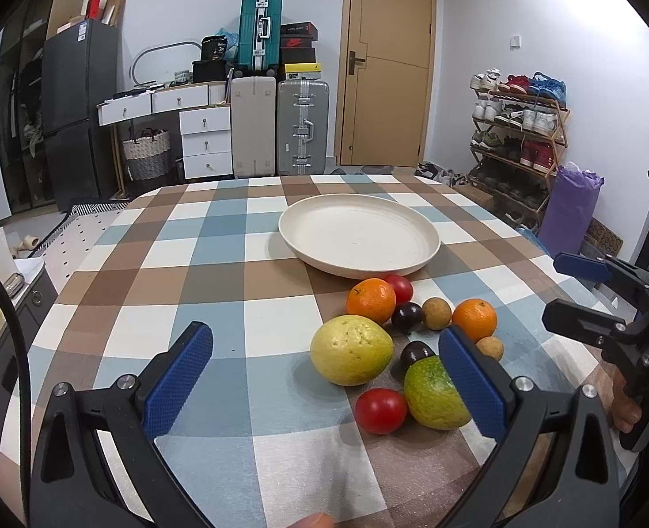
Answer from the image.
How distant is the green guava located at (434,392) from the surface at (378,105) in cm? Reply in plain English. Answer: 283 cm or so.
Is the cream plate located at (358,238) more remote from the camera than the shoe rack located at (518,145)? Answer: No.
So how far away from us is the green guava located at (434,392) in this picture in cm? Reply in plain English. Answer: The camera is 13 cm from the green guava located at (434,392).
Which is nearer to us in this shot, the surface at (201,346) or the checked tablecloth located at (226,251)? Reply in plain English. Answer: That's the surface at (201,346).
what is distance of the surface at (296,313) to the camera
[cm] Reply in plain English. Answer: Roughly 24 cm.
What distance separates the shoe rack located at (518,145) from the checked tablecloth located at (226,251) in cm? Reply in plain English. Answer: Somewhere around 191 cm.
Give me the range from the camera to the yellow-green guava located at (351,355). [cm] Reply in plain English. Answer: Approximately 16 cm.
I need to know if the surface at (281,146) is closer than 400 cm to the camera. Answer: Yes.
